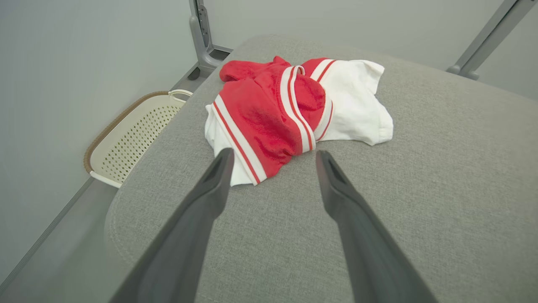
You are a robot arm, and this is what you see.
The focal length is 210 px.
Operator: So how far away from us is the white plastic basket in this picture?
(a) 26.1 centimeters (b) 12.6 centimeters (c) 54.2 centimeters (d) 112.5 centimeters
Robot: c
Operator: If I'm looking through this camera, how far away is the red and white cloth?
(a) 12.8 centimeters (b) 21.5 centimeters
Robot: b
